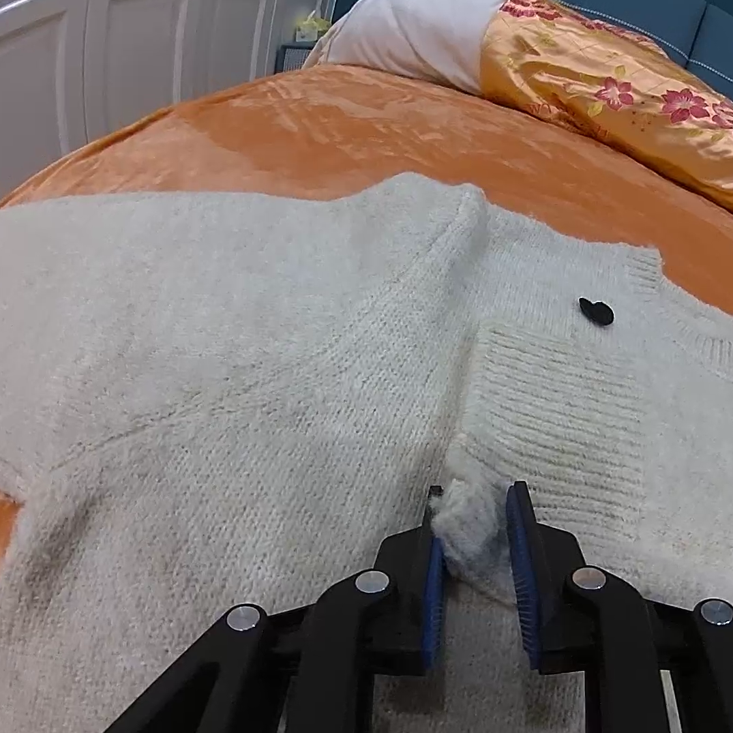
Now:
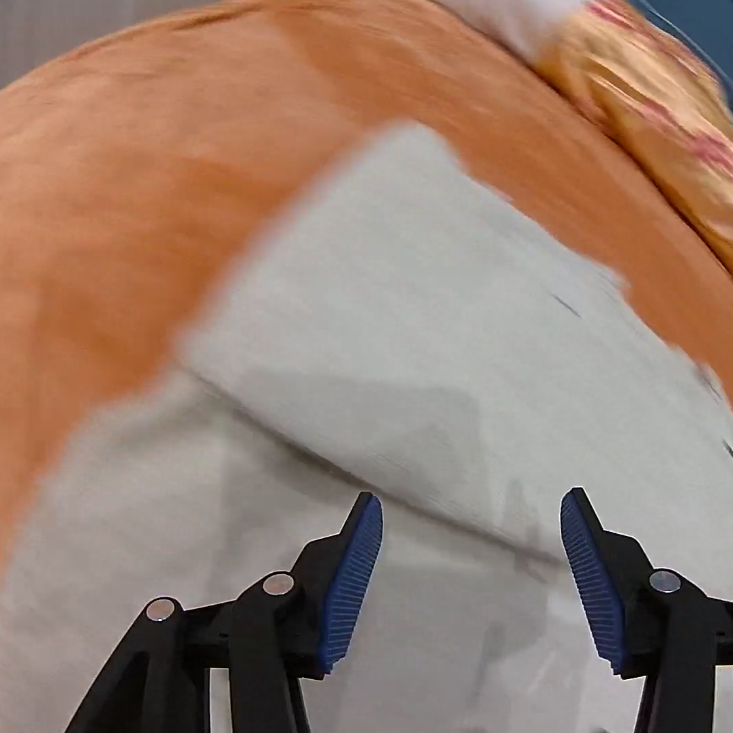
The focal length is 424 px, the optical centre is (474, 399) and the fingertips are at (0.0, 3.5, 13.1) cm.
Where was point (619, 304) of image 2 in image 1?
[662, 288]
